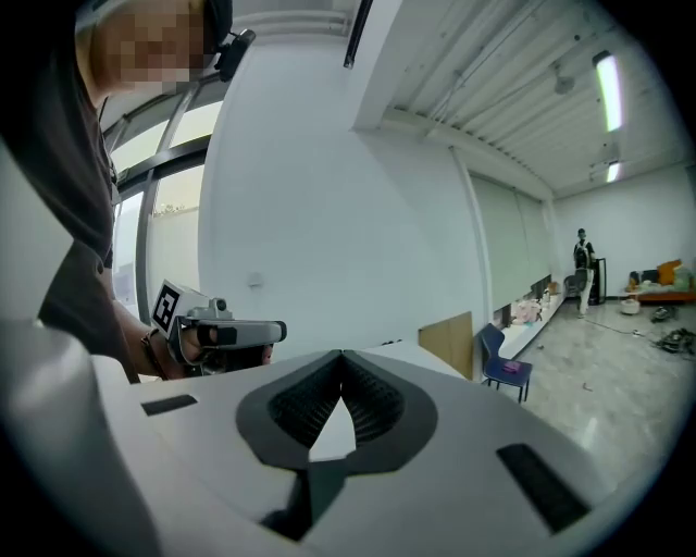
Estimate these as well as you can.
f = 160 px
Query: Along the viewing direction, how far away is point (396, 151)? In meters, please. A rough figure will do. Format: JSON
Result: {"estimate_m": 1.20}
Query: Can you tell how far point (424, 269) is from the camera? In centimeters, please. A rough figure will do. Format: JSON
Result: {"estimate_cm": 117}
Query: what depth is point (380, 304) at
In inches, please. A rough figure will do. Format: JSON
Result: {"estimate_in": 42}
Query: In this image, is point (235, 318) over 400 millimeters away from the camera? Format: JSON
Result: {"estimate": true}
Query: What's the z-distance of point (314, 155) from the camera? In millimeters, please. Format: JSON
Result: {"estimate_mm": 1055}
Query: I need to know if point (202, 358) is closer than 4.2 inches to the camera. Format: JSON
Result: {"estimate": false}
